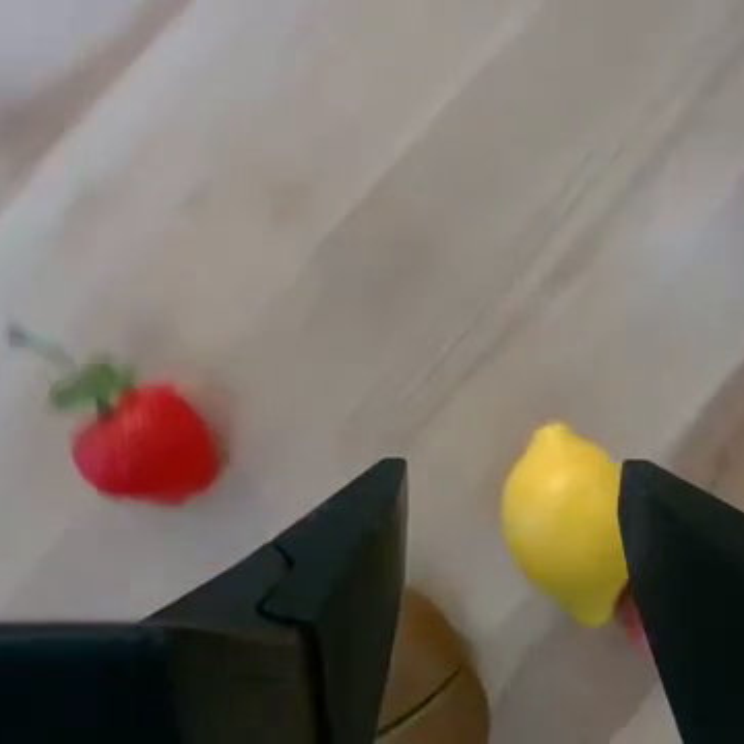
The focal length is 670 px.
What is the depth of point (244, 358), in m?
0.226
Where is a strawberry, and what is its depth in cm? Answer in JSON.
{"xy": [145, 455], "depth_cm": 20.2}
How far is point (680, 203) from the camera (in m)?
0.230
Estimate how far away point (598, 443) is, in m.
0.231
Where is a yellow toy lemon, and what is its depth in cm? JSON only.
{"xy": [565, 482], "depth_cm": 19.9}
